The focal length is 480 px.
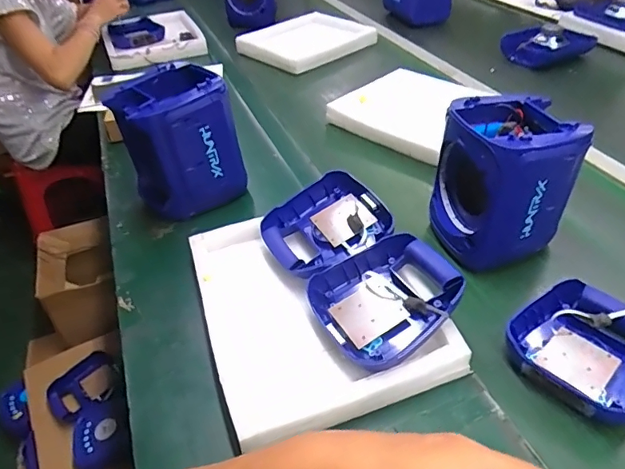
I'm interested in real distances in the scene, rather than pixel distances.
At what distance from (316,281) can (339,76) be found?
0.97 m

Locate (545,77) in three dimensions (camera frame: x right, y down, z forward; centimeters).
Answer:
(68.9, -46.4, 138.1)

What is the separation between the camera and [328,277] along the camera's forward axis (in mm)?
678

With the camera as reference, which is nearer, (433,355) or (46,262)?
(433,355)

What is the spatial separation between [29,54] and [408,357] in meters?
1.56

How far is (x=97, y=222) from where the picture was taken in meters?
1.61

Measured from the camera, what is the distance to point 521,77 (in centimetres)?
138.0

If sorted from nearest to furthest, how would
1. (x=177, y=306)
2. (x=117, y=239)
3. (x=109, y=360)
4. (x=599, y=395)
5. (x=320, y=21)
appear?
(x=599, y=395) < (x=177, y=306) < (x=117, y=239) < (x=109, y=360) < (x=320, y=21)

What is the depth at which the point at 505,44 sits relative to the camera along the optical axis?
1.34 m

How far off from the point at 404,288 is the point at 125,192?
60.5 centimetres

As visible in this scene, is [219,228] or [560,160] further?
[219,228]

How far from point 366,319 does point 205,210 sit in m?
0.41

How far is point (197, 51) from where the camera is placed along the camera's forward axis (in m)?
1.53

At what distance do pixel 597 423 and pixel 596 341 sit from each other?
0.12 m

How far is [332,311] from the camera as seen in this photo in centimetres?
63.2

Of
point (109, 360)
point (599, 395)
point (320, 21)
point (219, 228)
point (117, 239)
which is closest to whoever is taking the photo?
point (599, 395)

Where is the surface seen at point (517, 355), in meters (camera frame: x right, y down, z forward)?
(0.253, 0.149, 0.583)

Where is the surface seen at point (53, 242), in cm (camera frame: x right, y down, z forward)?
(-83.2, 2.5, 155.6)

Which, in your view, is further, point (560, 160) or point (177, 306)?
point (177, 306)

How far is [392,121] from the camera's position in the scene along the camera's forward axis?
124.6cm

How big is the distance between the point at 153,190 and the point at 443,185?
1.651ft

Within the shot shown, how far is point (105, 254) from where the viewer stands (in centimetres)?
161.5

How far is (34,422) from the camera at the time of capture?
4.373 ft
